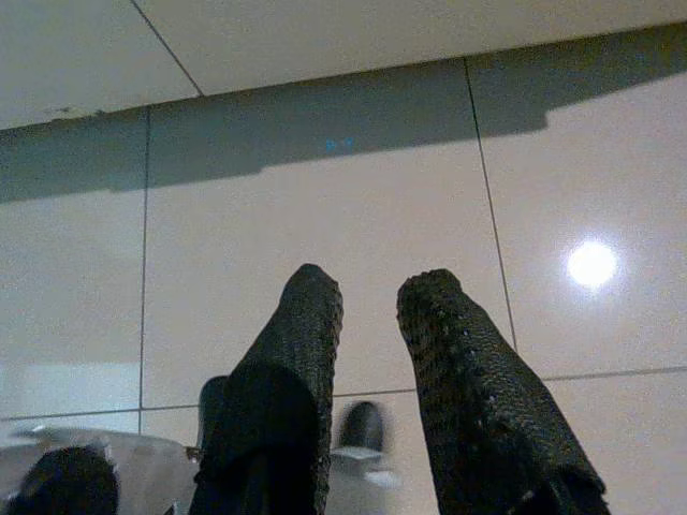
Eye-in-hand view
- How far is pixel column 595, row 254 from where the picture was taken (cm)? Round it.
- Approx. 64 centimeters
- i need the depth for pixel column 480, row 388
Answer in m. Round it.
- Approx. 0.06 meters
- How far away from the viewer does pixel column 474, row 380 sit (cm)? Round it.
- Approx. 6 centimeters
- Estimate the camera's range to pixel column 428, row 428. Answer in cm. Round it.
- Approx. 8 centimeters
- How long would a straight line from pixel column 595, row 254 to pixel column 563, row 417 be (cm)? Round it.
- Approx. 68 centimeters
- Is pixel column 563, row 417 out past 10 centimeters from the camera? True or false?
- False
